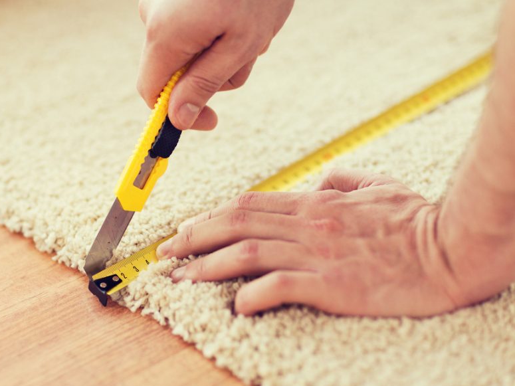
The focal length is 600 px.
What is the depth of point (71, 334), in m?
0.34
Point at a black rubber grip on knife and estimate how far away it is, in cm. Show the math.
Position in the image: (165, 141)
Edge pixels: (154, 158), (173, 124)
Size in the image = √((173 - 154)² + (158 - 124)²) = 39 px
Physical size ≈ 2.4 cm
Depth = focal length × physical size / size in the image = 600 × 2.4 / 39 = 36.9 cm
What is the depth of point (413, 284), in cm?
32.1
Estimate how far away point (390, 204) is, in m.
0.35
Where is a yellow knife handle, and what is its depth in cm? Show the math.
Position in the image: (141, 151)
Edge pixels: (125, 210), (192, 60)
Size in the image = √((192 - 125)² + (210 - 60)²) = 164 px
Physical size ≈ 10.0 cm
Depth = focal length × physical size / size in the image = 600 × 10.0 / 164 = 36.6 cm
